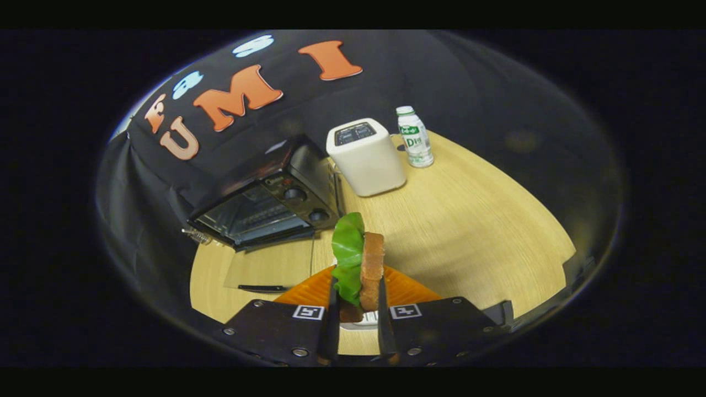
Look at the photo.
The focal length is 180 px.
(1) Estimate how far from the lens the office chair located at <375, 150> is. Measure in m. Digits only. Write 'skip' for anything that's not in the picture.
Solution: skip
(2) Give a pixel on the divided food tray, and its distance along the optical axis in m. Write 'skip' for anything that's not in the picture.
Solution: skip
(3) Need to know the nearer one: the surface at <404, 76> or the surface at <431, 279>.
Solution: surface at <431, 279>
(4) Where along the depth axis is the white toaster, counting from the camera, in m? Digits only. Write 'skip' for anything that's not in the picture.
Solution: 0.325
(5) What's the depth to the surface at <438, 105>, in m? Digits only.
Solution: 0.567
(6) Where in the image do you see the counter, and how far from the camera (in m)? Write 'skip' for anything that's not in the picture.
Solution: <469, 231>, 0.258 m
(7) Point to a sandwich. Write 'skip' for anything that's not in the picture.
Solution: <364, 264>
